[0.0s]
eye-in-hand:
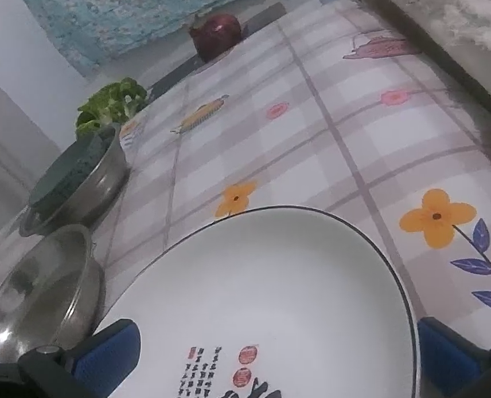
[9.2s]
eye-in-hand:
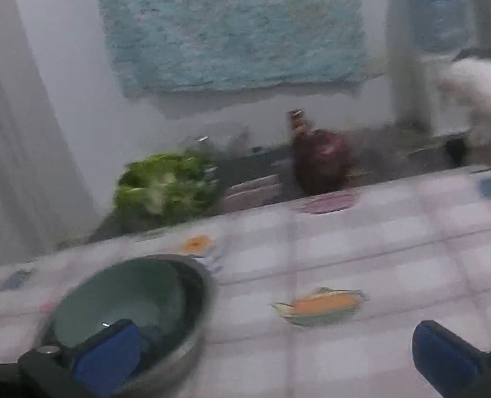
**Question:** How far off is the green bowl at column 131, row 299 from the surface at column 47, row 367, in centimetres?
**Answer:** 29 centimeters

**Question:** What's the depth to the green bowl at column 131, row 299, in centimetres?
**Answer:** 35 centimeters

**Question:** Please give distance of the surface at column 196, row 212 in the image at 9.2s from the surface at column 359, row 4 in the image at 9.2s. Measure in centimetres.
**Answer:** 154 centimeters

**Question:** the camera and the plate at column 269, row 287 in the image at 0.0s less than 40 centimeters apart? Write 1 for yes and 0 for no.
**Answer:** 1

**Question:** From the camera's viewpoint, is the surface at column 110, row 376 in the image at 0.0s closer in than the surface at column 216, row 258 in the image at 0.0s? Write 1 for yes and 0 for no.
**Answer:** 1

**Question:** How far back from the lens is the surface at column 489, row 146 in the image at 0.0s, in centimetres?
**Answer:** 21 centimeters

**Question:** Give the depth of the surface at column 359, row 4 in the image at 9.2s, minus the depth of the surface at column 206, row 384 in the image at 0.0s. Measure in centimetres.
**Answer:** 159 centimeters

